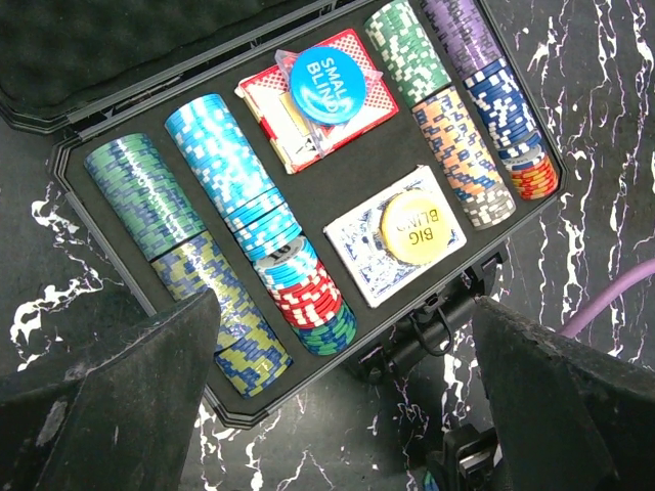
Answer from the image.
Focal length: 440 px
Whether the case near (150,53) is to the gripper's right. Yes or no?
no
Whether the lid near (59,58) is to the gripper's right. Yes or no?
no
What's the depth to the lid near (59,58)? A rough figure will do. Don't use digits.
ten inches
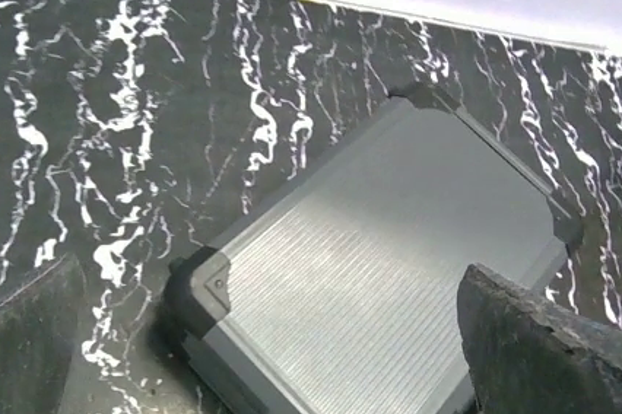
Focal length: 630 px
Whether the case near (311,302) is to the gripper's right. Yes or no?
yes
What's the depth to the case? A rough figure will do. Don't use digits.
eighteen inches
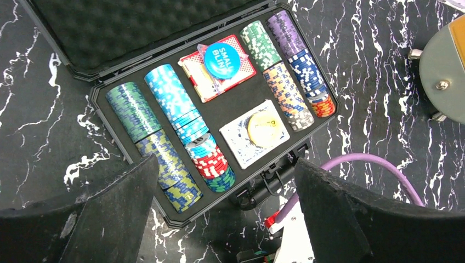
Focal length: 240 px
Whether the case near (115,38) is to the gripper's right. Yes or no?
no
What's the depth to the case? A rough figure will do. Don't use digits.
eleven inches
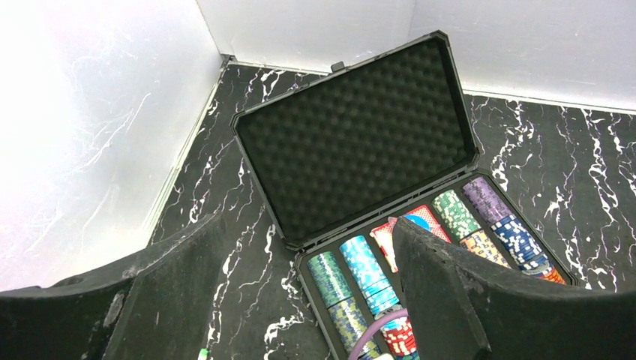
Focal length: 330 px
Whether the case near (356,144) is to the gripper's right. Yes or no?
yes
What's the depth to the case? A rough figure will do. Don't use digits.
nineteen inches
